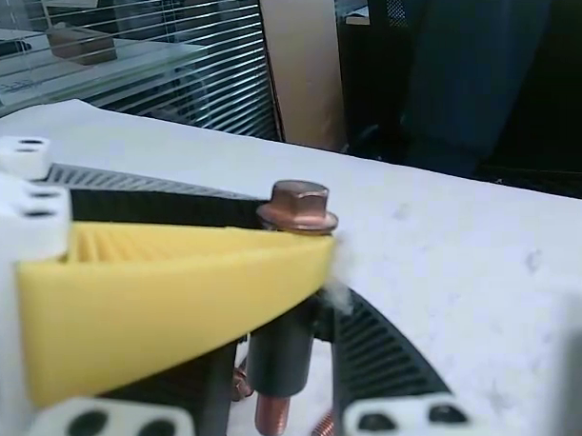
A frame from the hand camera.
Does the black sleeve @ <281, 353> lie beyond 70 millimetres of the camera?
yes
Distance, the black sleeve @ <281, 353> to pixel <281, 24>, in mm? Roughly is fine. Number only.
1593
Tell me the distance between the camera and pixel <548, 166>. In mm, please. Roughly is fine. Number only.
699
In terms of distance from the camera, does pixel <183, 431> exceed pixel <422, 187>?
no
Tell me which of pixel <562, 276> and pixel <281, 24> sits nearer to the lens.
pixel <562, 276>
